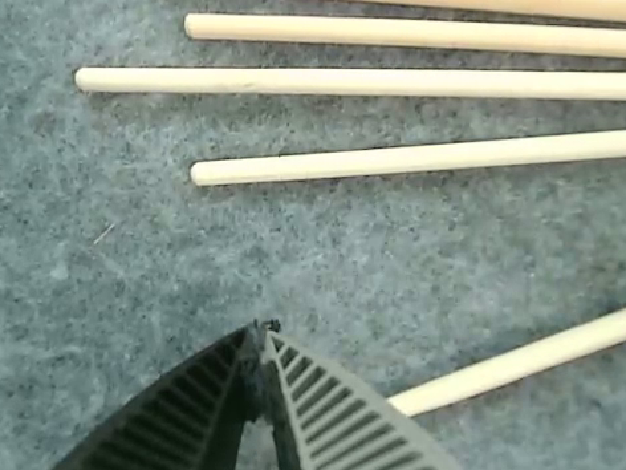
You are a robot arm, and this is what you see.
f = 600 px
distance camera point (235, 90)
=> Roughly 14.2 cm.
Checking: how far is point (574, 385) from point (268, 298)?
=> About 6.9 cm apart.
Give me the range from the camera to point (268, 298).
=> The depth is 13.8 cm.
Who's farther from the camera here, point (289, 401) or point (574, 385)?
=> Point (574, 385), by depth.
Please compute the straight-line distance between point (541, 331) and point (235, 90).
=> Looks like 8.8 cm.
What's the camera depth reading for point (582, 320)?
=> I'd estimate 13.3 cm.
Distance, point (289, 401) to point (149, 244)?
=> I'd say 5.9 cm.
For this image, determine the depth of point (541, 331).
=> The depth is 13.3 cm.
